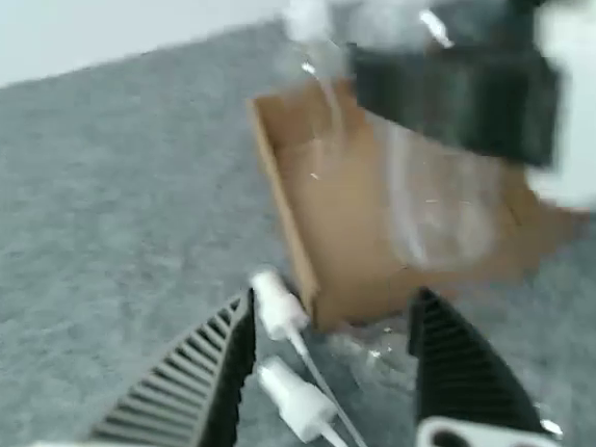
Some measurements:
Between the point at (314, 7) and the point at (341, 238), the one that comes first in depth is the point at (314, 7).
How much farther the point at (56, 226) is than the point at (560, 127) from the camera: 24.1cm.
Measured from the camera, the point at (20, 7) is 38.8cm away.
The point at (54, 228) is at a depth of 32.9cm.
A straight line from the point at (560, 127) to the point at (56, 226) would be 32.5cm long.
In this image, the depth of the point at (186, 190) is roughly 34.0cm.
